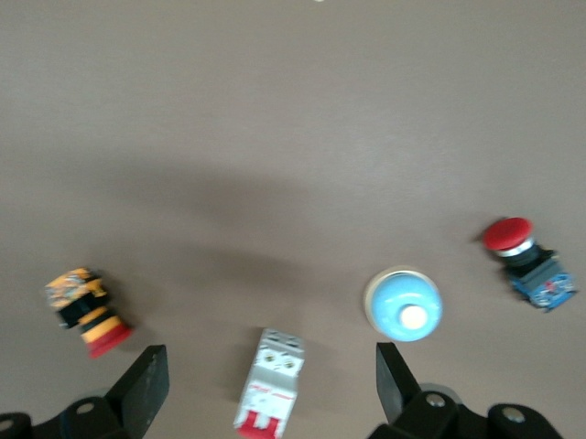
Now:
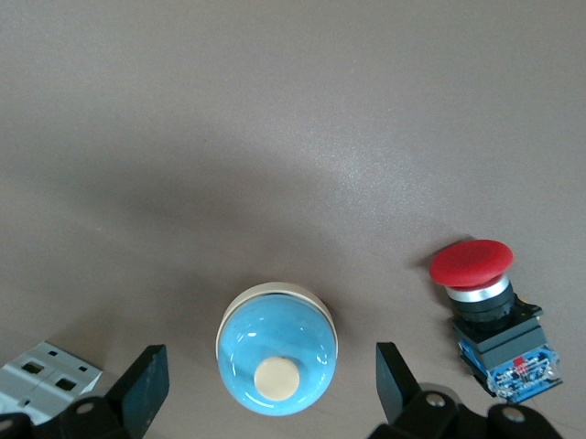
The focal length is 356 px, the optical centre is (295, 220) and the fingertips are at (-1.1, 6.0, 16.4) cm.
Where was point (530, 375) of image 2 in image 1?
[557, 290]
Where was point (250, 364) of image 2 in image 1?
[394, 313]
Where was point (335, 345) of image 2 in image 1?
[438, 293]
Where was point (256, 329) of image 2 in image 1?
[391, 295]
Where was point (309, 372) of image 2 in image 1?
[429, 310]
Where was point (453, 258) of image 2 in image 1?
[496, 232]
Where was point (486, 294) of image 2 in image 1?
[521, 249]
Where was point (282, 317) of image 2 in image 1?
[404, 285]
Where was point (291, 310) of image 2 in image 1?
[408, 280]
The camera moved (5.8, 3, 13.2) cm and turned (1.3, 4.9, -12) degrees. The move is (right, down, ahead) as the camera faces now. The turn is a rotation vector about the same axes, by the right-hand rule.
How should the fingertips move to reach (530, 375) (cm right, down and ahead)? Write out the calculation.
In image 1: (557, 290)
Lens distortion: small
Without the rotation = (557, 290) rotated by (-1.3, -4.9, 12) degrees = (495, 342)
Shift in x = 495 − 530 = -35 px
Pixels from centre = 495 − 295 = 200 px
Depth = (focal length × move right − pixels from centre × move ahead) / shift = (356 × 5.8 − 200 × 13.2) / (-35) = (2064.8 − 2640) / (-35) = -575.2 / (-35) = 16.4 cm
Right of the camera ≈ 11.0 cm
Down from the camera ≈ 7.2 cm
From the fingertips = (right, down, depth) − fingertips = (11.0, 7.2, 16.4) − (-1.1, 6.0, 16.4) = (12.1, 1.2, 0.0) cm
Would the fingertips close on that exact spot? no
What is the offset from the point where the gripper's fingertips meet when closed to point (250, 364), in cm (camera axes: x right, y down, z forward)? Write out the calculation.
In image 1: (394, 313)
Lens distortion: small
Without the rotation = (394, 313) rotated by (-1.3, -4.9, 12) degrees = (341, 335)
Shift in x = 341 − 250 = 91 px
Pixels from centre = 341 − 295 = 46 px
Depth = (focal length × move right − pixels from centre × move ahead) / shift = (356 × 5.8 − 46 × 13.2) / 91 = (2064.8 − 607.2) / 91 = 1457.6 / 91 = 16.0 cm
Right of the camera = (x − centre x) × depth / focal length = (250 − 295) × 16.0 / 356 = -2.0 cm
Down from the camera = (y − centre y) × depth / focal length = (364 − 220) × 16.0 / 356 = 6.5 cm
From the fingertips = (right, down, depth) − fingertips = (-2.0, 6.5, 16.0) − (-1.1, 6.0, 16.4) = (-0.9, 0.5, -0.4) cm
Would the fingertips close on that exact spot? yes
